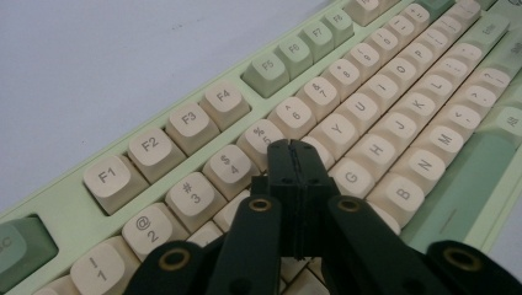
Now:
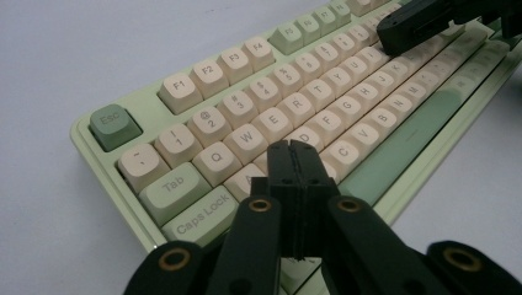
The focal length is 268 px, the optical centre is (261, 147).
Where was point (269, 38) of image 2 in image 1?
[242, 74]
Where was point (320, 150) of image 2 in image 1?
hidden
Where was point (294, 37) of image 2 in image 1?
[275, 73]
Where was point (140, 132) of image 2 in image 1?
[54, 251]
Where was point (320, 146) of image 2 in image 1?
hidden
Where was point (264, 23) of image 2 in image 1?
[244, 39]
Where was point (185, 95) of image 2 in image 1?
[115, 190]
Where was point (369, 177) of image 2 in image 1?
out of view
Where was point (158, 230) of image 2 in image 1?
out of view
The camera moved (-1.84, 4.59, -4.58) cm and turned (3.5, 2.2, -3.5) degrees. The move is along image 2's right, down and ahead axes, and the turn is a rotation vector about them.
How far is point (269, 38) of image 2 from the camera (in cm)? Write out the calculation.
Same point in image 1: (242, 74)
Lens distortion: small
Without the rotation = (242, 74) rotated by (-3.5, -2.2, 3.5) degrees = (236, 90)
Disparity in y = 90 - 38 = 52 px
Pixels from centre = 90 - 147 = -57 px
Depth = (focal length * move down - pixels from centre * move ahead) / disparity = (268 * 4.59 - (-57) * (-4.58)) / 52 = (1230.12 - 261.06) / 52 = 969.06 / 52 = 18.6 cm
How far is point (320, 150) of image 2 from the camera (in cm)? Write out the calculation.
Same point in image 1: hidden, so can't triangulate
Estimated depth ~ 14.2 cm
